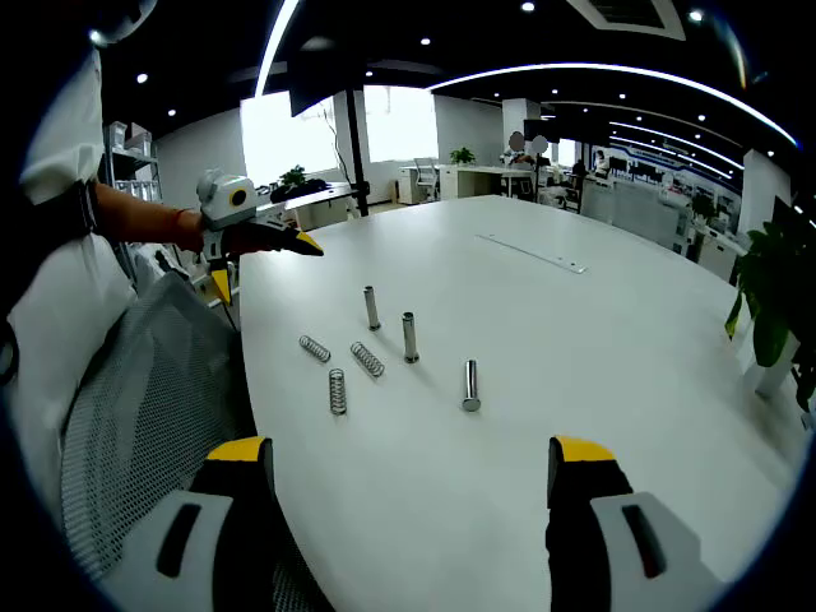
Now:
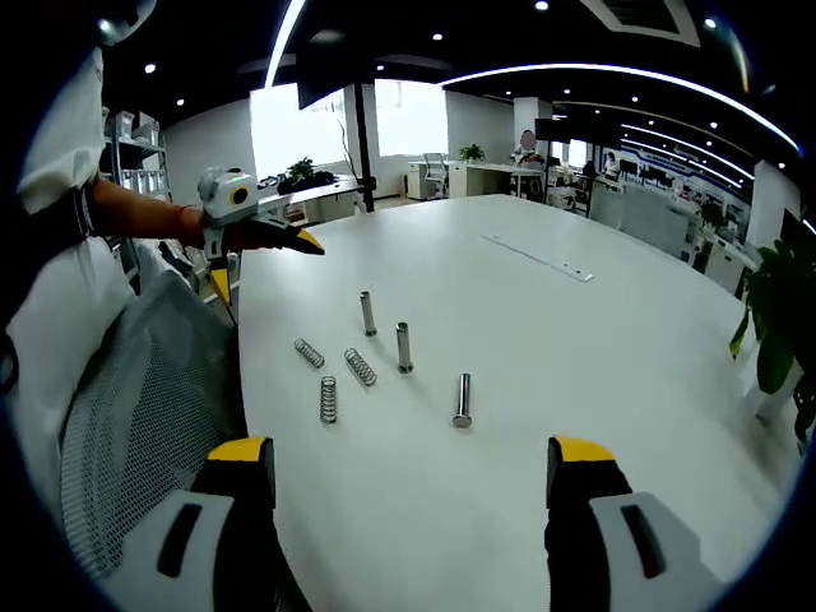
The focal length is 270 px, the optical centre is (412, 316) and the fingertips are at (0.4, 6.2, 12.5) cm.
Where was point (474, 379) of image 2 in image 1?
[480, 366]
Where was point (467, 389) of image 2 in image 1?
[474, 376]
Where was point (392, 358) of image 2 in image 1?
[397, 350]
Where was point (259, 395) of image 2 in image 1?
[266, 392]
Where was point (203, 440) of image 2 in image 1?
[208, 439]
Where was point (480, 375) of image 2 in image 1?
[484, 362]
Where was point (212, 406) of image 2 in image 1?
[215, 406]
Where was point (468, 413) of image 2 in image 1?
[477, 397]
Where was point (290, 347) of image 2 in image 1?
[295, 344]
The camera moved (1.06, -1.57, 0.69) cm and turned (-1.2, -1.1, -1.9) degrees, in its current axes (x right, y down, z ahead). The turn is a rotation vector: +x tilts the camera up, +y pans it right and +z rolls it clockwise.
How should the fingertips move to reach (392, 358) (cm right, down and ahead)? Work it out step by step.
Same point in image 1: (397, 350)
Lens distortion: small
Corrected for the turn = (397, 350) rotated by (1.2, 1.1, 1.9) degrees = (401, 344)
Disparity in y = 344 − 358 = -14 px
Pixels from centre = 344 − 316 = 28 px
Depth = (focal length × move down − pixels from centre × move ahead) ÷ disparity = (270 × (-1.57) − 28 × 0.69) ÷ (-14) = (-423.9 − 19.32) ÷ (-14) = -443.22 ÷ (-14) = 31.7 cm
Right of the camera = (x − centre x) × depth ÷ focal length = (392 − 412) × 31.7 ÷ 270 = -2.3 cm
Down from the camera = (y − centre y) × depth ÷ focal length = (358 − 316) × 31.7 ÷ 270 = 4.9 cm
From the fingertips = (right, down, depth) − fingertips = (-2.3, 4.9, 31.7) − (0.4, 6.2, 12.5) = (-2.7, -1.3, 19.2) cm
Between the fingers? no
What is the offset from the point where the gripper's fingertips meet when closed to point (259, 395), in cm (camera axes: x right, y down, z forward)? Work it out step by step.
Same point in image 1: (266, 392)
Lens distortion: too large to triangulate
Estimated depth ≈ 26.1 cm
Right of the camera ≈ -17.4 cm
Down from the camera ≈ 9.0 cm
From the fingertips = (right, down, depth) − fingertips = (-17.4, 9.0, 26.1) − (0.4, 6.2, 12.5) = (-17.8, 2.8, 13.6) cm
Between the fingers? no
